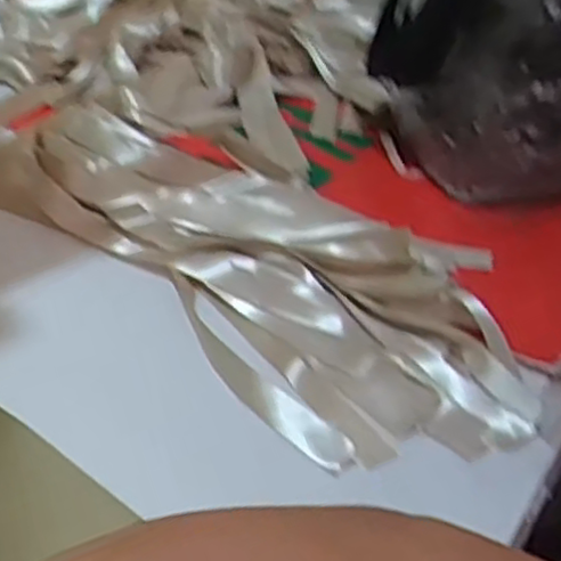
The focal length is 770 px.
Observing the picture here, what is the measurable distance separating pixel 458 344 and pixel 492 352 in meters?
0.023

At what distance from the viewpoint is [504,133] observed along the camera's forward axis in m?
0.705

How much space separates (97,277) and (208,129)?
0.745 ft

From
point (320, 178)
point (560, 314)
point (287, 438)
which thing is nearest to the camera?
point (287, 438)

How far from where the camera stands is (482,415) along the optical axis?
0.536 m

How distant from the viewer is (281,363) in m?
0.554

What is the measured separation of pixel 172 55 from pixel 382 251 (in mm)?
375

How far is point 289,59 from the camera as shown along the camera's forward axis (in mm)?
900

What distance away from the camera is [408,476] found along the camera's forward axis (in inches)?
19.43

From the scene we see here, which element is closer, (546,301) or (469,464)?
(469,464)

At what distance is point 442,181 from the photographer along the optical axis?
2.477ft

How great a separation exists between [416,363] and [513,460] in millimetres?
90

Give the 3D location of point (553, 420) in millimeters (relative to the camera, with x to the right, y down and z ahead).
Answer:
(177, 94, 535)

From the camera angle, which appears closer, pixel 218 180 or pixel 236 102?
pixel 218 180

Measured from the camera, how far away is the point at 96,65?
0.812 m

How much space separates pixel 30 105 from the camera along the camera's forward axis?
31.07 inches

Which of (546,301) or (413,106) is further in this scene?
(413,106)

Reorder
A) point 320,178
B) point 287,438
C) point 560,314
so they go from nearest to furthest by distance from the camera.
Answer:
point 287,438, point 560,314, point 320,178

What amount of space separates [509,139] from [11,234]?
1.421ft

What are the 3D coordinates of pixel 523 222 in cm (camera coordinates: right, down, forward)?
(21.1, -4.9, 72.5)

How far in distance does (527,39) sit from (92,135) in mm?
364

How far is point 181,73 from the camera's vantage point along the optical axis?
2.695ft

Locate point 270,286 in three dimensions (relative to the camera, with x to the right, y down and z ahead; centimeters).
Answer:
(-0.9, 0.6, 59.9)
